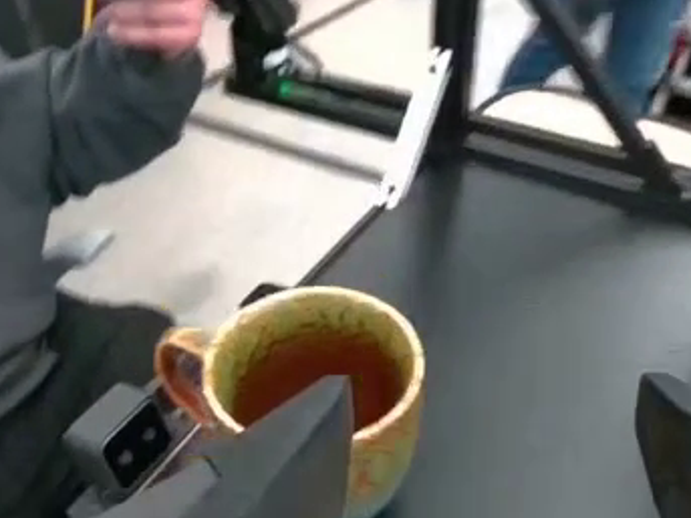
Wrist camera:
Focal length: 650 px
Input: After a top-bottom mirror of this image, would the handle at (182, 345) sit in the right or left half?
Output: left
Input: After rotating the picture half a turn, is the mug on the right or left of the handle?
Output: left
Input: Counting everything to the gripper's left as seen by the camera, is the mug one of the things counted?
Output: yes
